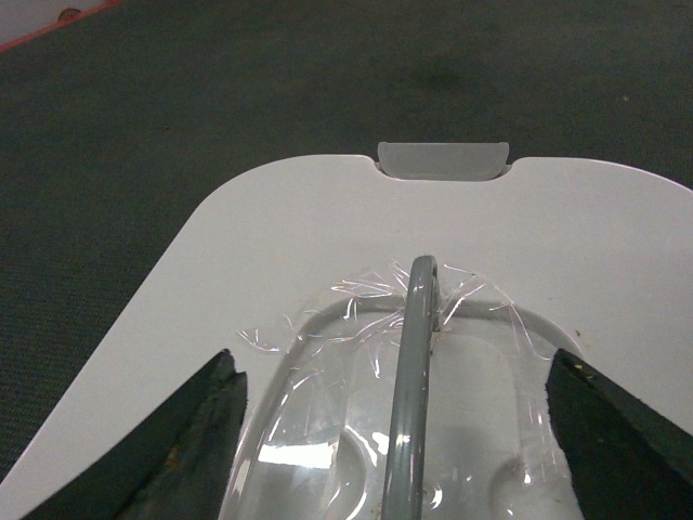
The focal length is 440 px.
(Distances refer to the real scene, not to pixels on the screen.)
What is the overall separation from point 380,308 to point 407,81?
28.2 cm

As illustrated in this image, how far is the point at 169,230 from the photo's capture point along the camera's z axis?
23.2 cm

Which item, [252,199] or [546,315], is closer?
[546,315]

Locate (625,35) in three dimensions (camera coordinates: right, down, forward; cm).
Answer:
(27.5, -23.8, 43.7)

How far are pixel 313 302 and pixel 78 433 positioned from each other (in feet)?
0.288

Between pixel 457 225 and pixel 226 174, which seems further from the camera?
pixel 226 174

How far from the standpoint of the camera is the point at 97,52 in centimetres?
54.4

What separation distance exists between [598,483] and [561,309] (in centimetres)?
8.0

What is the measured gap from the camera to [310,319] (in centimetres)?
15.6

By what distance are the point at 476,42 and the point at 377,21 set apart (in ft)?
0.531

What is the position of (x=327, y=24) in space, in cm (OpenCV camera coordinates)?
(-3.4, -31.4, 55.3)

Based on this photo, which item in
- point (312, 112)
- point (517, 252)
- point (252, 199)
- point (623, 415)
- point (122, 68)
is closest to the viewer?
point (623, 415)

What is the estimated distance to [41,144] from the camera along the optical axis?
1.116ft

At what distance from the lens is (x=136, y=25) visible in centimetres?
64.7

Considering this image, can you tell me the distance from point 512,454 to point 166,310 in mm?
136

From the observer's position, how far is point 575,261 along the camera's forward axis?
16.8cm

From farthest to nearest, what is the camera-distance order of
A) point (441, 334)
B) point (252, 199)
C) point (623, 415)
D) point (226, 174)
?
point (226, 174), point (252, 199), point (441, 334), point (623, 415)

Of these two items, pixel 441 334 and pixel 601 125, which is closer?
pixel 441 334

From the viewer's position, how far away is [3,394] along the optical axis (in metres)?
0.161

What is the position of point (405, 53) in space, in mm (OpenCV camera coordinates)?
(51, -217, 435)

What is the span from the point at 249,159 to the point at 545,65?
0.277 metres

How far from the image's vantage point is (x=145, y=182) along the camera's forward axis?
0.279 m

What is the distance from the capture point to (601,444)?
0.262 ft
